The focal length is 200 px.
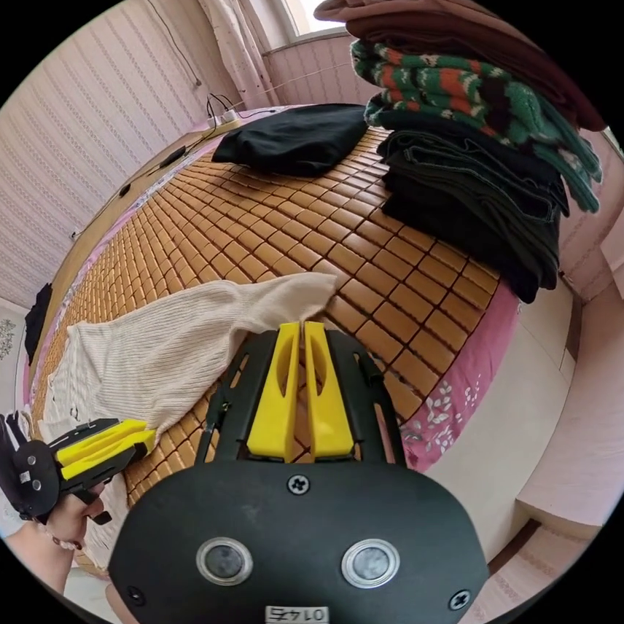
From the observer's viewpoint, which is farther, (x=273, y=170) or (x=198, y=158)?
(x=198, y=158)

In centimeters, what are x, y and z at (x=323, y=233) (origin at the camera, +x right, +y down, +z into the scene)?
(1.6, -10.7, 26.9)

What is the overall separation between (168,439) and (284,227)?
0.33 metres

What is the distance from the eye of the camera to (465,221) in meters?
0.20

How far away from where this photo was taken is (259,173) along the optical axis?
38.7 cm

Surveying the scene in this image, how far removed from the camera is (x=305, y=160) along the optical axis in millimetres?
322

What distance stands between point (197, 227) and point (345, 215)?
0.943 ft

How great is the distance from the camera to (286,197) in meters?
0.32

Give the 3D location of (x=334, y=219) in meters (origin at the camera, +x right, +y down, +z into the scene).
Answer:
(0.032, -0.131, 0.276)

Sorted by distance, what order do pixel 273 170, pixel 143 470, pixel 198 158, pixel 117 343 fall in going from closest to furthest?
pixel 143 470
pixel 117 343
pixel 273 170
pixel 198 158

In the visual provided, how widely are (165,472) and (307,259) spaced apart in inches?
12.77

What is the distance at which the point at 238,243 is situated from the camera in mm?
298

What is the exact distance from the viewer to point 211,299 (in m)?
0.25

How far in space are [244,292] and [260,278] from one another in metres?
0.03

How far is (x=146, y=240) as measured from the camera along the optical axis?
392 mm

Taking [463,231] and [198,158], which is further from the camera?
[198,158]

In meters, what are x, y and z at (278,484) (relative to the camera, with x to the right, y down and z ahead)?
(-0.008, 0.044, 0.041)

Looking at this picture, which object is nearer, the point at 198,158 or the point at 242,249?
the point at 242,249

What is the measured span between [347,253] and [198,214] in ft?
1.11

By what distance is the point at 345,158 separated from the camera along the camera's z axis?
1.155ft

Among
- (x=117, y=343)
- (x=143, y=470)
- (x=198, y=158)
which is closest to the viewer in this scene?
(x=143, y=470)

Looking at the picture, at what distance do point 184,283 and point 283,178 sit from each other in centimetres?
27.2

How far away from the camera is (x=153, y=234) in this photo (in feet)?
1.30
